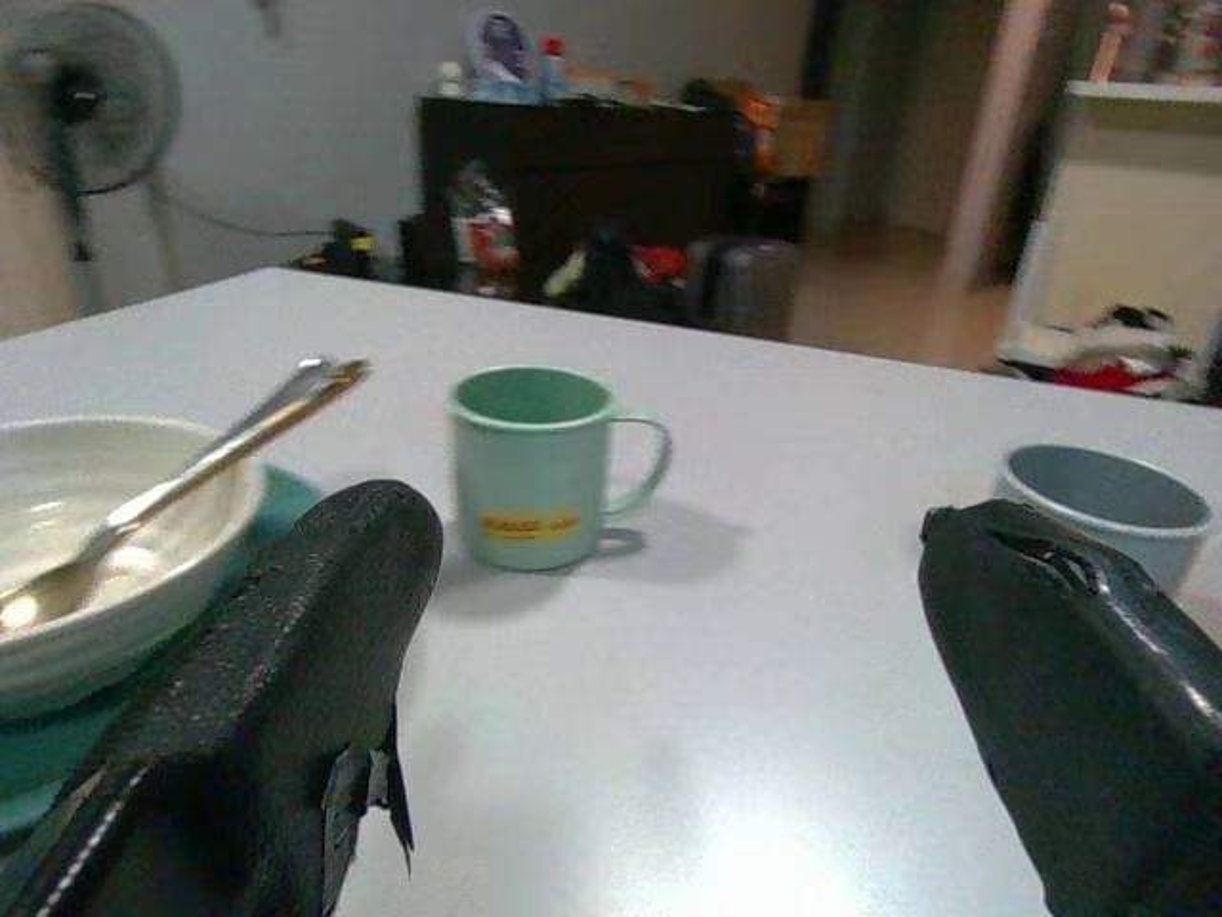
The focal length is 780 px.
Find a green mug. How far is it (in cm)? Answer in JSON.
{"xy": [535, 470], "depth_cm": 35.0}
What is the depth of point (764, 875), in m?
0.244
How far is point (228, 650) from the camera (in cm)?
6.3
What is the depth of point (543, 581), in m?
0.371
